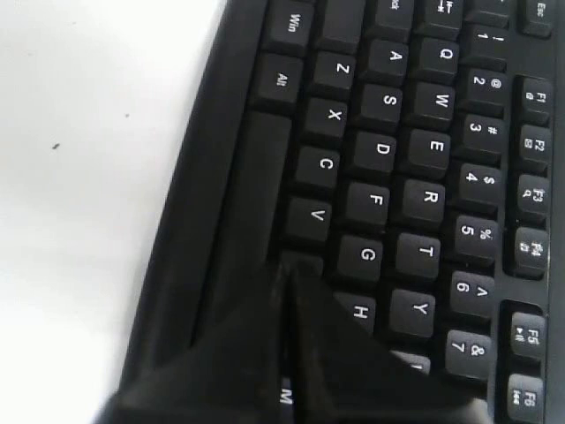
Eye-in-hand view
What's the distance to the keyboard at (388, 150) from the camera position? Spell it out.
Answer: fifteen centimetres
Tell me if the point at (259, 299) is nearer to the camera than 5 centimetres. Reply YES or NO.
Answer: NO
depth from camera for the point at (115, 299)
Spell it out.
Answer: fifteen centimetres
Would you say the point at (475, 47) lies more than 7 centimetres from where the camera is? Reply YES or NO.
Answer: YES
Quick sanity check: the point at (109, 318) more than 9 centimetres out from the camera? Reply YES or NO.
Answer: YES
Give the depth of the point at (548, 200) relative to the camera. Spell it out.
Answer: fifteen centimetres
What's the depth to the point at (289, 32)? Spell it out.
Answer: sixteen centimetres
